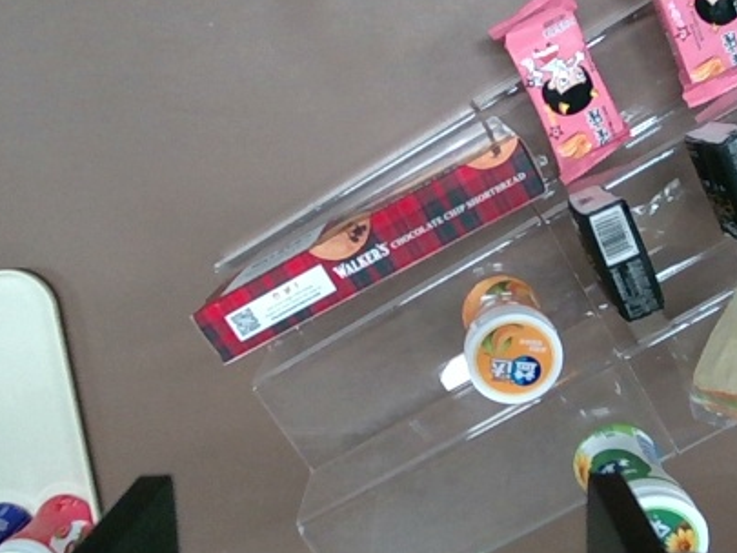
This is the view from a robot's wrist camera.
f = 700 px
1. i need the depth for the red tartan box near (370, 257)
Report lengths in millimeters. Answer in JSON.
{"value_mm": 442}
2. Please estimate how far the red tartan box near (370, 257) lies from pixel (162, 233). Report lengths in millimeters. Answer in JSON.
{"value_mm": 210}
3. Pixel (657, 111) is how far from the camera, in millimeters? Answer in JSON.
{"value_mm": 502}
